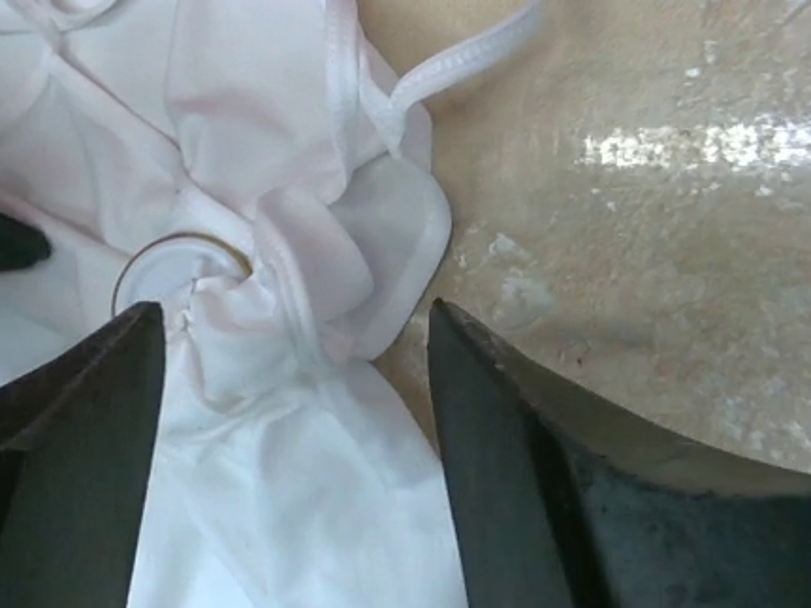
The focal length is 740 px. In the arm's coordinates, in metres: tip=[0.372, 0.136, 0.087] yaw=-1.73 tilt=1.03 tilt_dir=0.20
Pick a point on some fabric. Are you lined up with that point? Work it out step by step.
Fabric: at (175, 100)
Going straight down, the gripper lands at: (413, 305)
Error right in the picture ≈ -0.081 m
Error up in the picture ≈ 0.066 m
Picture right, in the arm's axes = (cos(yaw), sin(yaw)) = (cos(-1.73), sin(-1.73)) = (-0.159, -0.987)
Picture up, in the arm's axes = (-sin(yaw), cos(yaw)) = (0.987, -0.159)
Move = error right × picture right + error up × picture up = -0.081 × (-0.159, -0.987) + 0.066 × (0.987, -0.159) = (0.078, 0.069) m
Goal = tip + move = (0.372, 0.136) + (0.078, 0.069) = (0.450, 0.205) m
Length of the move = √(0.078² + 0.069²) = 0.104 m
Lined up (within 0.02 m)? 0.104 ≥ 0.02, so no
